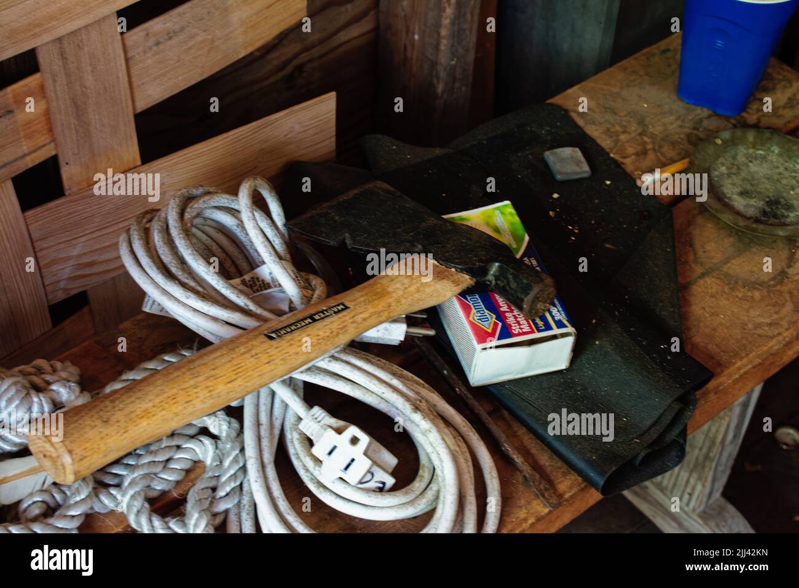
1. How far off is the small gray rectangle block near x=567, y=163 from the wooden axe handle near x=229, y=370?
around 0.53 m
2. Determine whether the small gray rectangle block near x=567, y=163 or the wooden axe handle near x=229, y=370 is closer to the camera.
the wooden axe handle
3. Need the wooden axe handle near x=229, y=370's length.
around 0.37 m
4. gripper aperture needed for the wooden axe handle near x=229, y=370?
around 0.05 m
